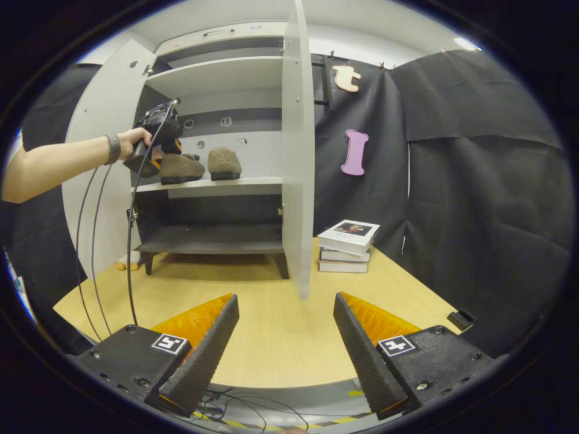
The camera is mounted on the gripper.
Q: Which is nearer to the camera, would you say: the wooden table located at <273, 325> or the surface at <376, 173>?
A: wooden table located at <273, 325>
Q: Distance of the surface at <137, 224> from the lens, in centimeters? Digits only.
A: 47.1
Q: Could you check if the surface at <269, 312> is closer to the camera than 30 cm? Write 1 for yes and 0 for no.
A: 0
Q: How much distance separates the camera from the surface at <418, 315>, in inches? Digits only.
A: 13.2
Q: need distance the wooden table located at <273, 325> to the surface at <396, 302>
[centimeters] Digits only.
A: 31.9
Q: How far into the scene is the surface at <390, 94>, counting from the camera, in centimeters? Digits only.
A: 91.0
